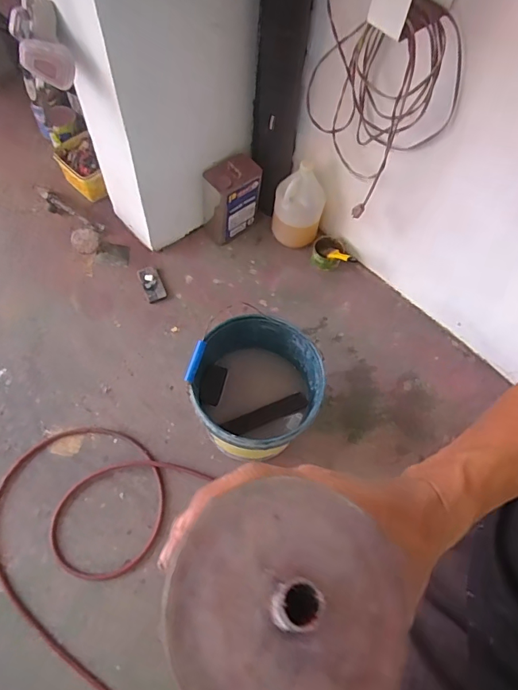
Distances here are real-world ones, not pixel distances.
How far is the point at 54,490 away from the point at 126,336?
1.579 feet

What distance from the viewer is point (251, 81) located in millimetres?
1351

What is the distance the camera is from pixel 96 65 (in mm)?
1089

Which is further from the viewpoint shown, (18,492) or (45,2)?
(18,492)

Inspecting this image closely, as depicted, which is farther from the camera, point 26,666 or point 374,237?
point 374,237

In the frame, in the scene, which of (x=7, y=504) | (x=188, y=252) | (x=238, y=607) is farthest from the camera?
(x=188, y=252)

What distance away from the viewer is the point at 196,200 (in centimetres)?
157.0

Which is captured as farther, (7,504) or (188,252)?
(188,252)

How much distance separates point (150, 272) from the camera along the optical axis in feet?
4.983

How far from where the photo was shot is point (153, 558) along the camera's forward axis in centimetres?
113.8

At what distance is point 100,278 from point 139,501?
29.18 inches

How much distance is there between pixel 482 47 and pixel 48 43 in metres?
0.947

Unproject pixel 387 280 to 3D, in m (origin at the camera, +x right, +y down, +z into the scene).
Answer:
(0.432, -0.214, 1.529)

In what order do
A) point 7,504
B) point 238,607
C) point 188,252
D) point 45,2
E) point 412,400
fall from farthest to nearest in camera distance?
point 188,252 → point 412,400 → point 7,504 → point 45,2 → point 238,607

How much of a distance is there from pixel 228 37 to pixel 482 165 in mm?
740

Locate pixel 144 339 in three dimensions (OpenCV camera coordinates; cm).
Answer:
(-35.7, -1.7, 142.3)

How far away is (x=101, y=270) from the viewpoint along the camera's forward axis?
1.529 m

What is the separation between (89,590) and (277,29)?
4.958 feet

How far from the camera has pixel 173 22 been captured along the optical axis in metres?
1.052

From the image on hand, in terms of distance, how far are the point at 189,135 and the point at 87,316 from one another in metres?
0.642

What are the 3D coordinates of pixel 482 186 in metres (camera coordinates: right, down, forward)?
(0.606, -0.432, 1.241)

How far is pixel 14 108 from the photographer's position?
78.55 inches

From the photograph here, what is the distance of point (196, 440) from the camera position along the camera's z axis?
1284mm
